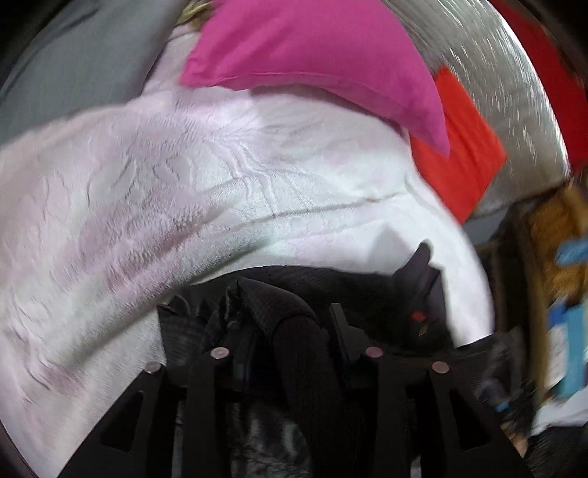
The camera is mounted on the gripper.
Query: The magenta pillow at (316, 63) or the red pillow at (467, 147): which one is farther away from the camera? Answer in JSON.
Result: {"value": "red pillow"}
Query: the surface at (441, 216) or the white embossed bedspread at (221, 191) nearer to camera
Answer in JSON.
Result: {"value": "white embossed bedspread at (221, 191)"}
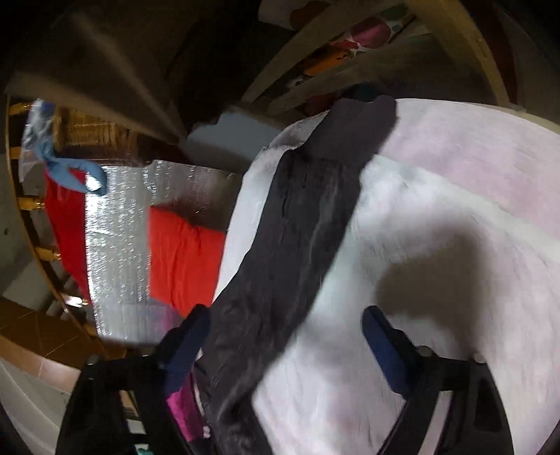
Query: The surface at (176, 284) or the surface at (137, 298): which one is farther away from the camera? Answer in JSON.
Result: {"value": "surface at (137, 298)"}
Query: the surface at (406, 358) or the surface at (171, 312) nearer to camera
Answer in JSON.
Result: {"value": "surface at (406, 358)"}
